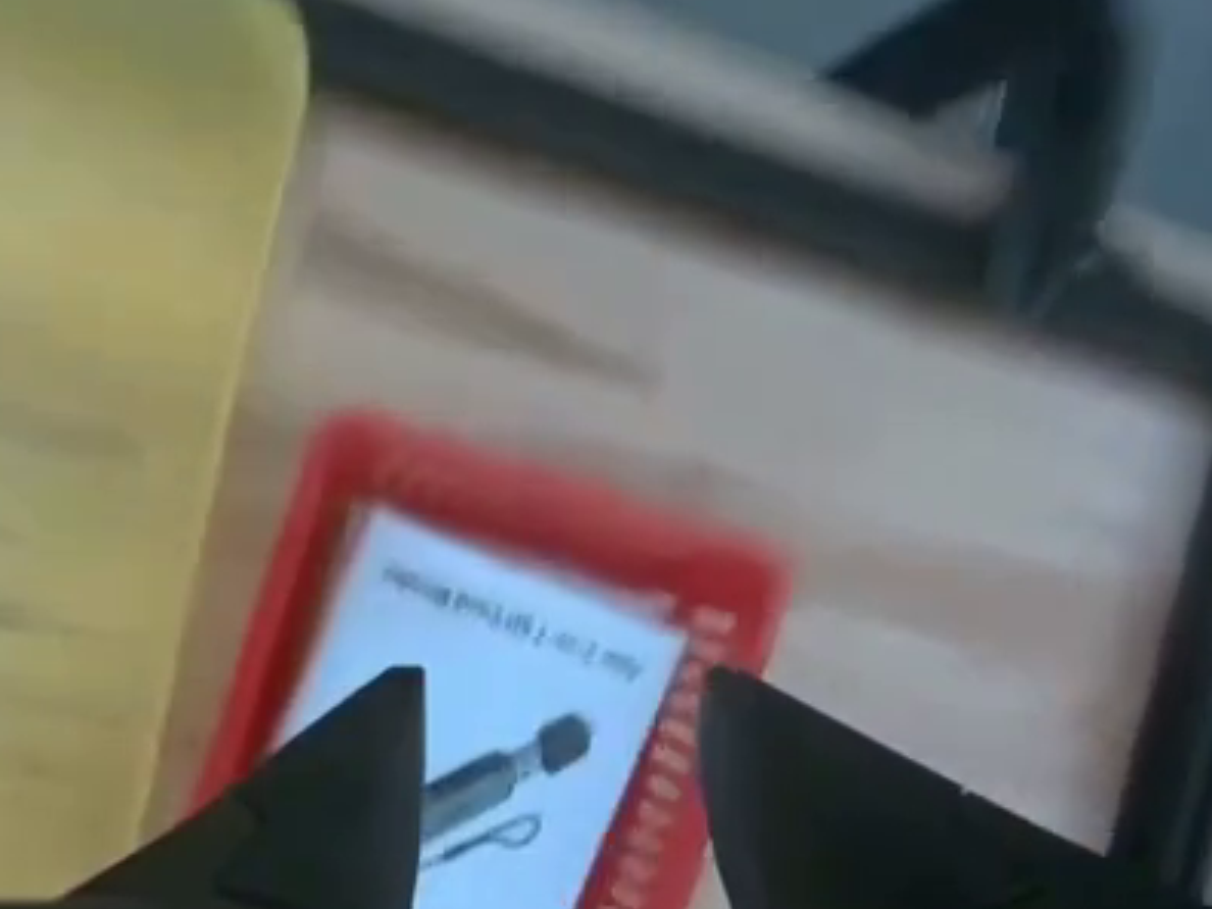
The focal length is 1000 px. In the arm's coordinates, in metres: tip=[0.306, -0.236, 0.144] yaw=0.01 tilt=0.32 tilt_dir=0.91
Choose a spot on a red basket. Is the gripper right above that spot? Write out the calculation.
Red basket: pixel (500, 500)
Going straight down, the gripper lands at: (410, 557)
Error right in the image ≈ 0.018 m
Error up in the image ≈ 0.014 m
Image right, in the arm's axes = (cos(yaw), sin(yaw)) = (cos(0.01), sin(0.01)) = (1.000, 0.010)
Image up, in the arm's axes = (-sin(yaw), cos(yaw)) = (-0.010, 1.000)
Move = error right × image right + error up × image up = 0.018 × (1.000, 0.010) + 0.014 × (-0.010, 1.000) = (0.018, 0.014) m
Target = tip + move = (0.306, -0.236) + (0.018, 0.014) = (0.324, -0.222) m
Distance to move = √(0.018² + 0.014²) = 0.023 m
Lined up (within 0.02 m)? 0.023 ≥ 0.02, so no
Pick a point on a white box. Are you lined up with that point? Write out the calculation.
White box: pixel (540, 659)
Going straight down, the gripper lands at: (410, 557)
Error right in the image ≈ 0.031 m
Error up in the image ≈ -0.025 m
Image right, in the arm's axes = (cos(yaw), sin(yaw)) = (cos(0.01), sin(0.01)) = (1.000, 0.010)
Image up, in the arm's axes = (-sin(yaw), cos(yaw)) = (-0.010, 1.000)
Move = error right × image right + error up × image up = 0.031 × (1.000, 0.010) + (-0.025) × (-0.010, 1.000) = (0.031, -0.025) m
Target = tip + move = (0.306, -0.236) + (0.031, -0.025) = (0.337, -0.261) m
Distance to move = √(0.031² + (-0.025)²) = 0.040 m
Lined up (within 0.02 m)? 0.040 ≥ 0.02, so no
